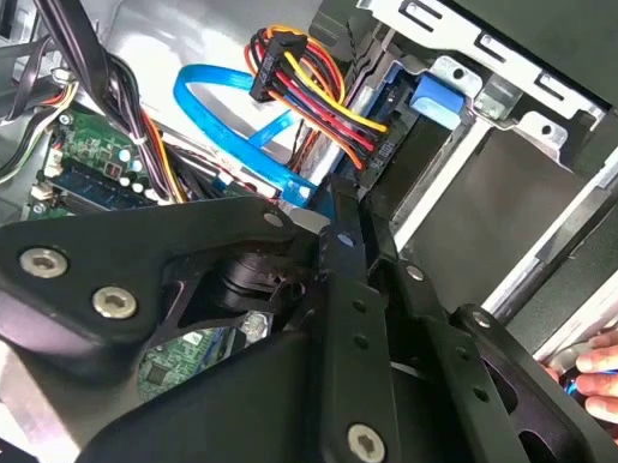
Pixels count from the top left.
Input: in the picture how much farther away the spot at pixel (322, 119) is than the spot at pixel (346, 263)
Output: 56 millimeters
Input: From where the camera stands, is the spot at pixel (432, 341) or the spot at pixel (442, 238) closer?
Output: The spot at pixel (432, 341)
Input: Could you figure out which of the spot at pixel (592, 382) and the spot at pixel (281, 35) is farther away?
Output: The spot at pixel (592, 382)
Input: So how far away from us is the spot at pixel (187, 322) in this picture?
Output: 99 millimeters
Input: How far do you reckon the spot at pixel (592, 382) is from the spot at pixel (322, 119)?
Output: 329 millimeters
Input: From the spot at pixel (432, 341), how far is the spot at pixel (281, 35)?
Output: 113 millimeters
